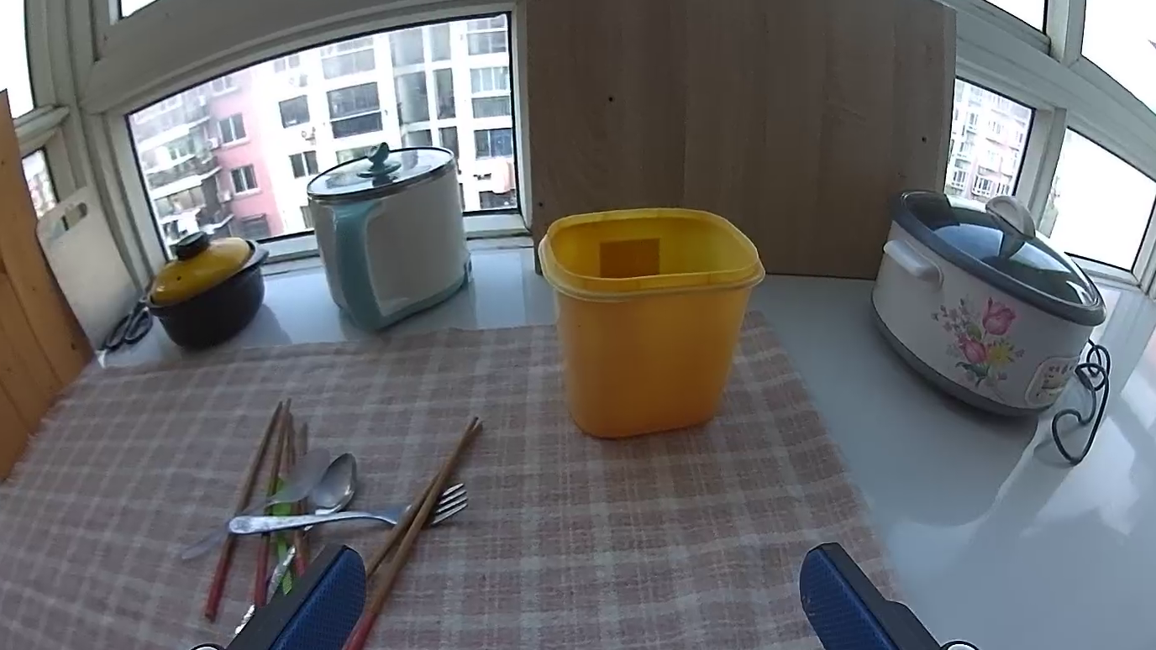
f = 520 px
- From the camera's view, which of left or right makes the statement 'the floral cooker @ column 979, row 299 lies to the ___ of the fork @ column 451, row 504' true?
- Right.
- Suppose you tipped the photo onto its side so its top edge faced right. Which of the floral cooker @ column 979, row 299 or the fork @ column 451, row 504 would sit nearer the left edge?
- The fork.
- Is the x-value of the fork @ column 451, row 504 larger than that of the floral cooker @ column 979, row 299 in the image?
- No.
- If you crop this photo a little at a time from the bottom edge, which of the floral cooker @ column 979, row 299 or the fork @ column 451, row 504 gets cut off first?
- The fork.
